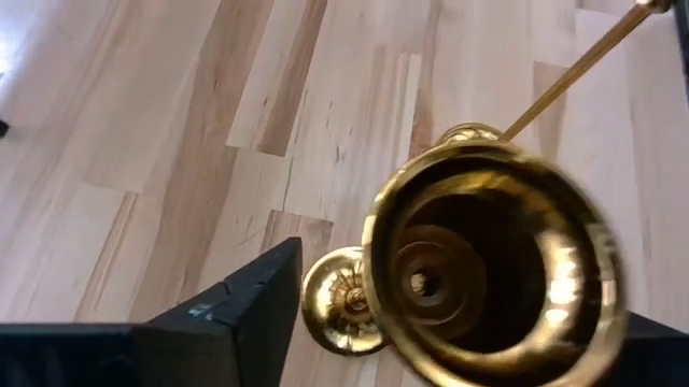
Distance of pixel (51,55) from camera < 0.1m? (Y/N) N
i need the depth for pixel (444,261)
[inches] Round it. That's 3in.
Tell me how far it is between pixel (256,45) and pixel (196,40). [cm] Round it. I'd say 5cm.
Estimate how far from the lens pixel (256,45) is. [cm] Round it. It's 28cm away.
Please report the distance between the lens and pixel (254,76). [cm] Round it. The depth is 27cm.
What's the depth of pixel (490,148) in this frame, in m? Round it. It's about 0.06m away.
